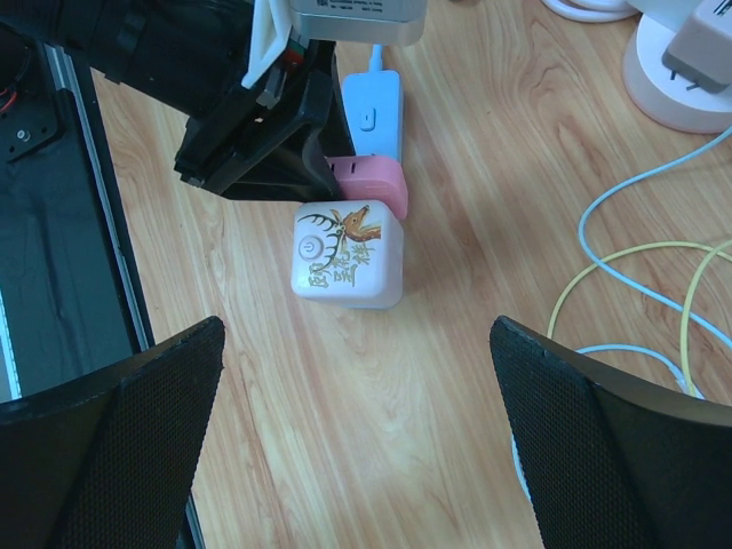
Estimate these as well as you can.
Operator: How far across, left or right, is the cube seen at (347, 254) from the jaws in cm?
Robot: Probably 0.7 cm to the left.
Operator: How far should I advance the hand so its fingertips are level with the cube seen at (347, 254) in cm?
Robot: About 8.6 cm along the axis.
